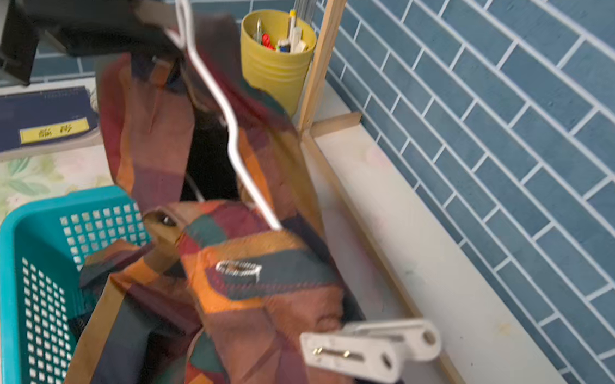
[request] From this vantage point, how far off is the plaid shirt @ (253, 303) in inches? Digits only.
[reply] 6.4
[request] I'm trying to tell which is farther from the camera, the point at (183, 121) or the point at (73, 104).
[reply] point at (73, 104)
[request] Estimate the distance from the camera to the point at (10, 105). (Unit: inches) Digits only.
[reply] 21.2
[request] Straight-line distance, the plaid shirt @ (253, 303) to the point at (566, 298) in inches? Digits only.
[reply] 20.6
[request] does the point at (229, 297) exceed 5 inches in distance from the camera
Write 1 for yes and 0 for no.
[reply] 1
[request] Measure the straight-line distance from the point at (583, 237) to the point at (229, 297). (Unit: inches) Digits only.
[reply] 20.0
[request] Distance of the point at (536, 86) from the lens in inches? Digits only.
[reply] 20.8
